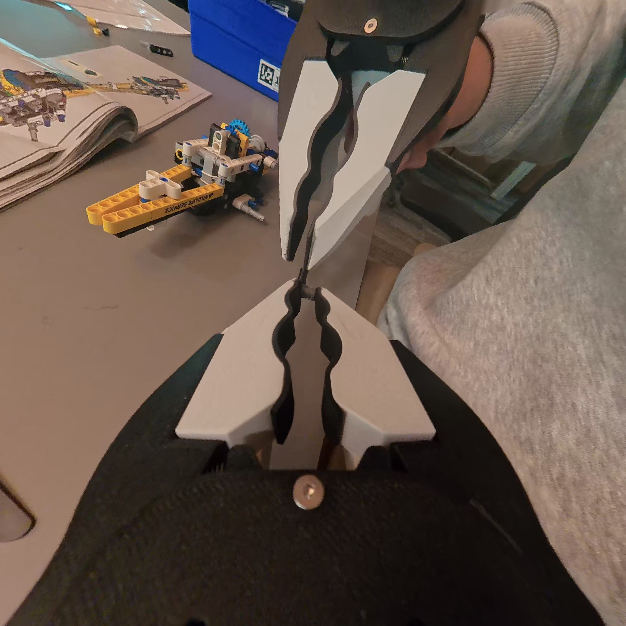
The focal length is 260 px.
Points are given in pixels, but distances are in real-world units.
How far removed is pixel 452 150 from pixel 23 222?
14.282ft

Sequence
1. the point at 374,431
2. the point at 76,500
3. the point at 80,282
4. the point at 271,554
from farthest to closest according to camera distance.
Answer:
the point at 80,282 → the point at 76,500 → the point at 374,431 → the point at 271,554

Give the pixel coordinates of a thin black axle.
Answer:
[305,267]

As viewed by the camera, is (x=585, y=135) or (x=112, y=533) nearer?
(x=112, y=533)

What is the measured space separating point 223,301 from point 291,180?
0.097 meters

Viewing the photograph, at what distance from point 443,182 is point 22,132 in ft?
11.368

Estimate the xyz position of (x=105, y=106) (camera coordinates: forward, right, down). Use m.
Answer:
(0.219, -0.172, -0.172)

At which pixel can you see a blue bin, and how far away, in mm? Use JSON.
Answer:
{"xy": [237, 44], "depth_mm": 407}

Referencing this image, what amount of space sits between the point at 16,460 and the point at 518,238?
31.5 cm

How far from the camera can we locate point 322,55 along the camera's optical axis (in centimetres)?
13.3

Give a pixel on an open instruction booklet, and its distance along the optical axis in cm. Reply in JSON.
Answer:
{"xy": [67, 111], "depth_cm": 20.6}

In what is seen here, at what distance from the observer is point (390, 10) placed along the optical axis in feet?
0.384

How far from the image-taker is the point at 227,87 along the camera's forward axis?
1.359 ft

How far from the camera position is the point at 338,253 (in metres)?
0.280

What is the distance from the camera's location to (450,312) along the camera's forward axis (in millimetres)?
192

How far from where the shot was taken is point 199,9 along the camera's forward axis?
386 millimetres

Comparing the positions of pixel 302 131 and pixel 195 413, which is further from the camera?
pixel 302 131

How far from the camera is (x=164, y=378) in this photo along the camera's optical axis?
0.150m

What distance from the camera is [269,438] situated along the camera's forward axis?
7.1 centimetres

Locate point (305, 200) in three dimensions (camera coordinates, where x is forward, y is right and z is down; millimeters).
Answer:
(150, -4, -65)
